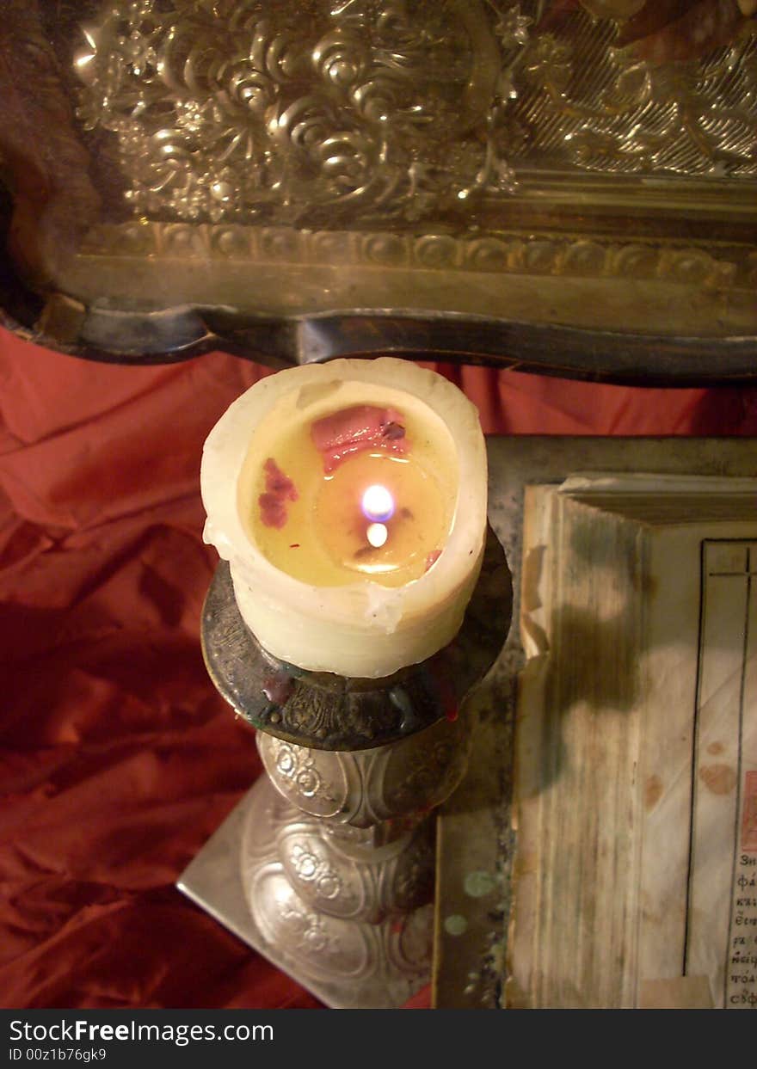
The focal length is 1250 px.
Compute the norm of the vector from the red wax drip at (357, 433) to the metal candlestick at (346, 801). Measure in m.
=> roughly 0.127 m
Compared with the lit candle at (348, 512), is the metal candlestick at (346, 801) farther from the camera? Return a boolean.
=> true
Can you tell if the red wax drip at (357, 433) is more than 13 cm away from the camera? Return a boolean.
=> true
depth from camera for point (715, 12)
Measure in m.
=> roughly 0.368 m
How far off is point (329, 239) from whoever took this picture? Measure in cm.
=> roughly 43.0 cm
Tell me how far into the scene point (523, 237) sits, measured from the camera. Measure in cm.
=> roughly 43.0 cm
